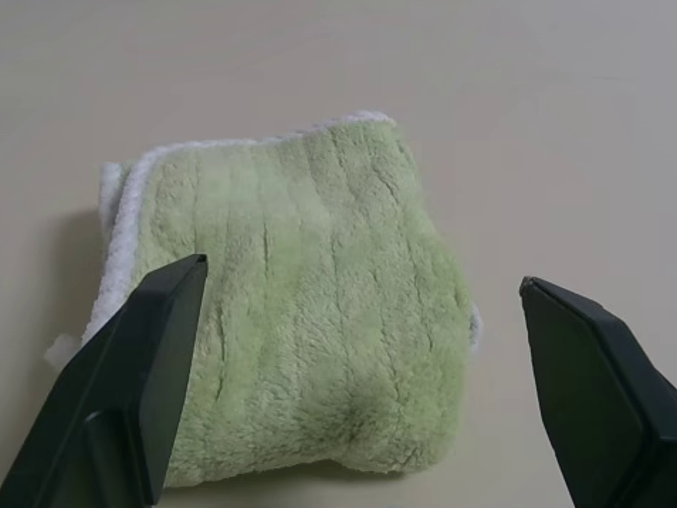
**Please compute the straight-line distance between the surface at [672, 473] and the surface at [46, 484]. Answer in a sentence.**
Measured in 3D, the distance from the surface at [672, 473] to the surface at [46, 484] is 83 millimetres.

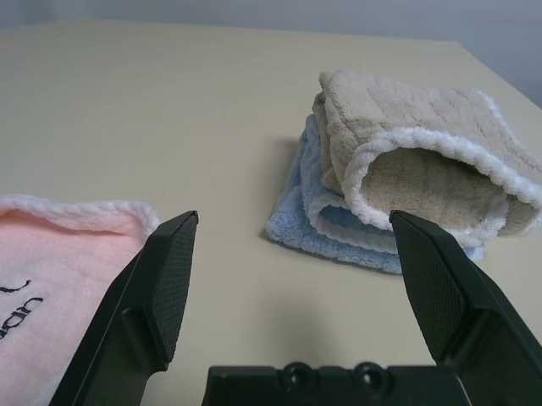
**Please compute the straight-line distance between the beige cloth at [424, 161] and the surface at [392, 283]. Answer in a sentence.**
Measured in 3D, the distance from the beige cloth at [424, 161] to the surface at [392, 283] is 77 millimetres.

